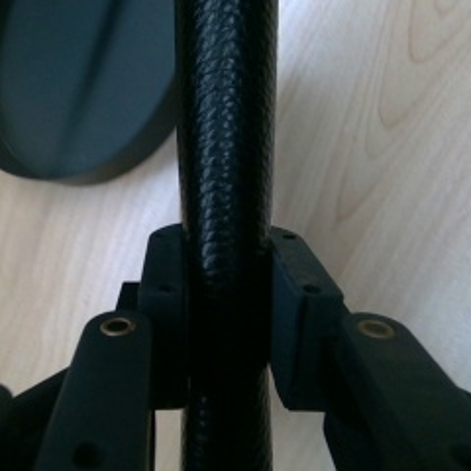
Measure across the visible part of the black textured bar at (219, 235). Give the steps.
Physical span ≈ 1.7 cm
Edges: (187, 235), (267, 235)
Span in pixels = 267 - 187 = 80 px
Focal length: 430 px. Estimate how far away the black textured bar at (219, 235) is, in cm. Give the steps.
Depth = focal length * physical span / span in pixels = 430 * 1.7 / 80 = 9.1 cm
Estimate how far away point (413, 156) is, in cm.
18.7
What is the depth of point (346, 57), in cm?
19.7
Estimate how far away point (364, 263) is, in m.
0.195
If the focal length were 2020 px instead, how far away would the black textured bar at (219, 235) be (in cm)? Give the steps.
Depth = focal length * physical span / span in pixels = 2020 * 1.7 / 80 = 42.9 cm
